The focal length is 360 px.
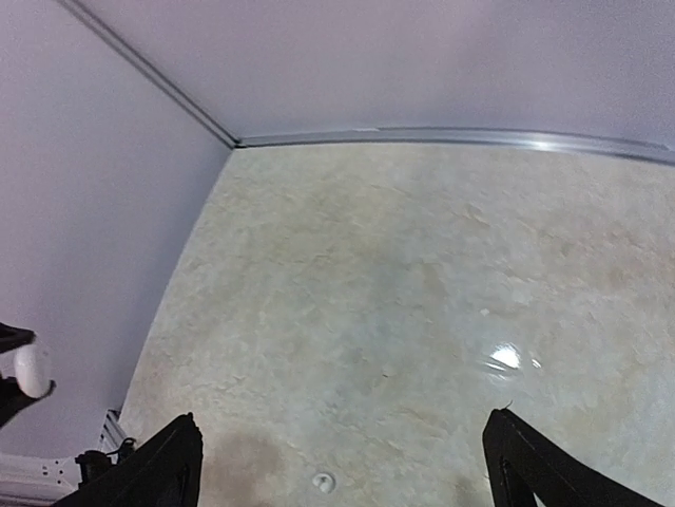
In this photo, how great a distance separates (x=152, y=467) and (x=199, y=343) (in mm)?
590

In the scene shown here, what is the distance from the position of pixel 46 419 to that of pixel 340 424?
67.5cm

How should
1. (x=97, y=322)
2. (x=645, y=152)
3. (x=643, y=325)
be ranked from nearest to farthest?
(x=643, y=325)
(x=645, y=152)
(x=97, y=322)

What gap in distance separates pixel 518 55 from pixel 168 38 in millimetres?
591

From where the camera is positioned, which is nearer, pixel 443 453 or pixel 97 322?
pixel 443 453

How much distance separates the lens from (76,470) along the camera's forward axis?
41.3 centimetres

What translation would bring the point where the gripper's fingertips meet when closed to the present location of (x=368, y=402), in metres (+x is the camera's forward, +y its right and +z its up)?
(0.322, 0.035, -0.132)

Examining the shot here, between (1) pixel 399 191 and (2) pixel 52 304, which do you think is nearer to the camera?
(1) pixel 399 191

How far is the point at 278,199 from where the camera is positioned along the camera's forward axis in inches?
25.73

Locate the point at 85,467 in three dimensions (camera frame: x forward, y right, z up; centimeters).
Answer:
(43.1, -43.2, -36.7)

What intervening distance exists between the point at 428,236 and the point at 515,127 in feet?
0.71

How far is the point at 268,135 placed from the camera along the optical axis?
0.78 meters

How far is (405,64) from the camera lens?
45.1 cm

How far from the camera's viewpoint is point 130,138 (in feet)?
2.13

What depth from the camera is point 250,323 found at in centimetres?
56.2

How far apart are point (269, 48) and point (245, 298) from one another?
41.6cm

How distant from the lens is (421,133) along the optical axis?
55.5cm

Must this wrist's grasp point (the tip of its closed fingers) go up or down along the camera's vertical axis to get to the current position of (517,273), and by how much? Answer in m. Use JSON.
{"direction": "up", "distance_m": 0.028}

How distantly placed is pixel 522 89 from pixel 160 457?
50.9 centimetres

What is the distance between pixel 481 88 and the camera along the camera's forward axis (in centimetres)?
43.3

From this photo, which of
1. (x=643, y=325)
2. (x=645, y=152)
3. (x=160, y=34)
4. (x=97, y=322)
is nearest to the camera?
(x=643, y=325)

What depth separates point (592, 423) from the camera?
10.96 inches

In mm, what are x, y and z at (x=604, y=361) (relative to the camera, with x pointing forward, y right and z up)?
(297, 282, -116)

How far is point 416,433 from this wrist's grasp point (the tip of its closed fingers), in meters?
0.33

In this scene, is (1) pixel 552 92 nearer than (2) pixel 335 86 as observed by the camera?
Yes

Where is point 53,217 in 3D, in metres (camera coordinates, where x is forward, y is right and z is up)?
(0.545, -0.555, 0.068)

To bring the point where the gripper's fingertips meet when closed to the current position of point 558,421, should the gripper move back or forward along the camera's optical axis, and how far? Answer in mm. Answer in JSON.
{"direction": "forward", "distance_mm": 205}
